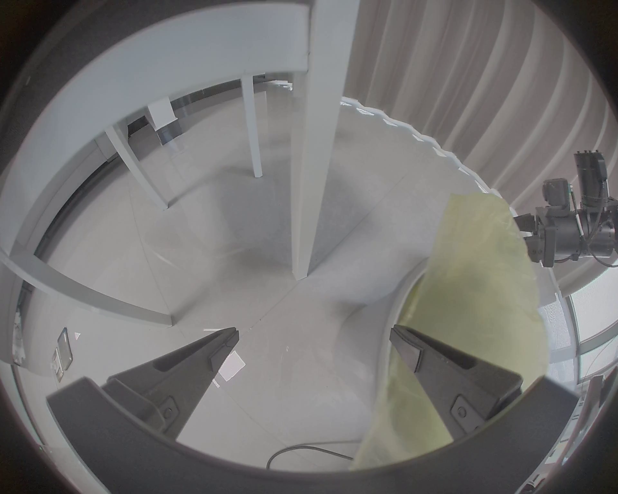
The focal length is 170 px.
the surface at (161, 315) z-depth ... 27.0 cm
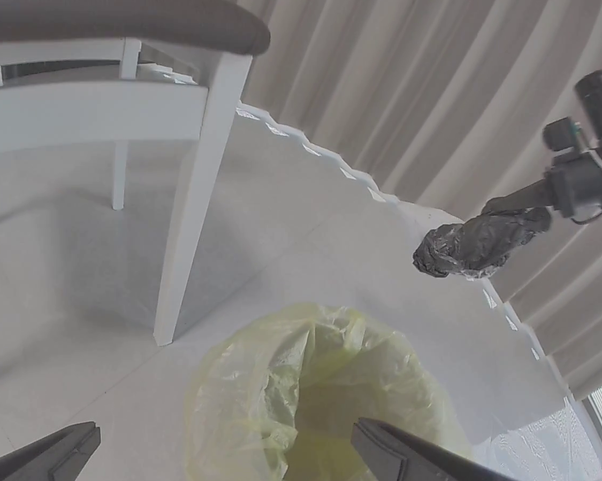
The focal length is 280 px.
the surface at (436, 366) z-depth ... 70.6 cm
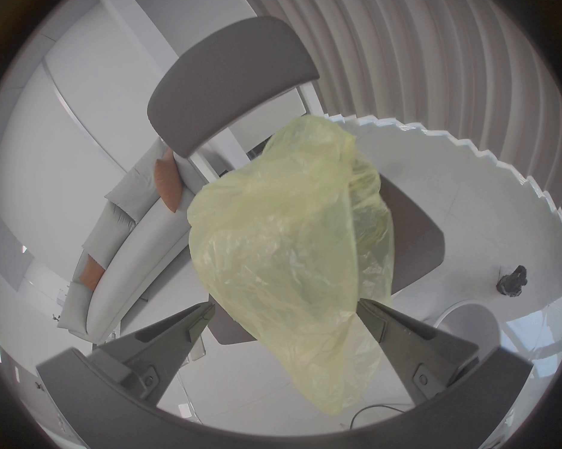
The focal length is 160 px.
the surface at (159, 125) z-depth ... 27.3 cm
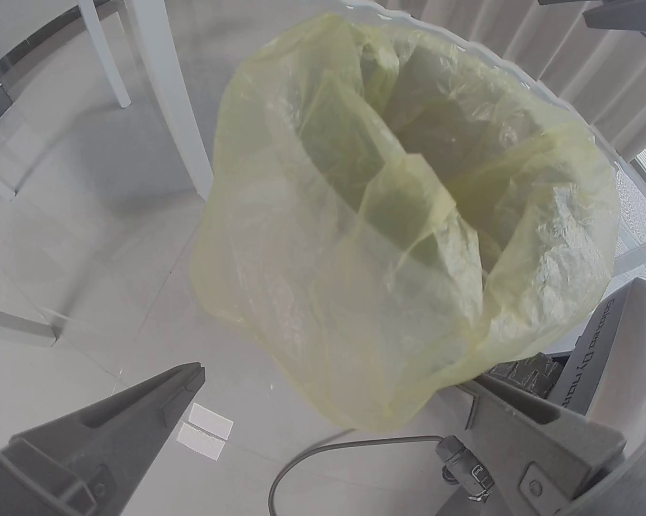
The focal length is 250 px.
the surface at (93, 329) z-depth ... 25.3 cm
